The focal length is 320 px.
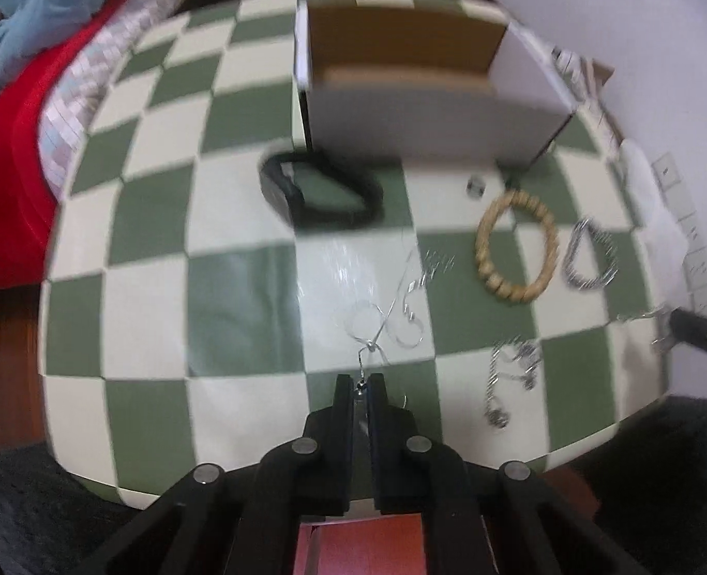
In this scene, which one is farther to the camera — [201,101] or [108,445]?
[201,101]

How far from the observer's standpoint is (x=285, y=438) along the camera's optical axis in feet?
0.549

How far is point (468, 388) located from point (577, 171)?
225mm

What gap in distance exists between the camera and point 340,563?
0.497 meters

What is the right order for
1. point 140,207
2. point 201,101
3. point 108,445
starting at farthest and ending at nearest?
point 201,101 > point 140,207 > point 108,445

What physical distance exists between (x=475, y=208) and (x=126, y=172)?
0.926ft

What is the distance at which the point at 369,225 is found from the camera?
0.659 feet

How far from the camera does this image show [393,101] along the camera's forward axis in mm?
157

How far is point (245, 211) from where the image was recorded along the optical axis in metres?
0.200

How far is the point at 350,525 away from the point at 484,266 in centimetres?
61.3

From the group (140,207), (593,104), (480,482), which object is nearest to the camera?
(480,482)

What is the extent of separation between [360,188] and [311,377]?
0.394ft

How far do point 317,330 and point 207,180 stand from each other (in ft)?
0.449

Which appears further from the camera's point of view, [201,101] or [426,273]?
[201,101]

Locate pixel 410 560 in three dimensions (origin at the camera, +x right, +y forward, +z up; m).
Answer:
(0.125, 0.502, -0.603)

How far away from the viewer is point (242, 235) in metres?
0.196

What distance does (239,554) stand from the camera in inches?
1.49

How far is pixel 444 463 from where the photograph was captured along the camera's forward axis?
6.6 centimetres

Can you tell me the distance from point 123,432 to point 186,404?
0.062m

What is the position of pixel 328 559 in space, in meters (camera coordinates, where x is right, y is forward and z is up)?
(-0.056, 0.499, -0.587)

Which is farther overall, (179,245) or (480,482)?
(179,245)

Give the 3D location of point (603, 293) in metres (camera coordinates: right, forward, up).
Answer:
(0.201, 0.198, -0.003)

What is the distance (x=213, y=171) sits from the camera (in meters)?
0.208
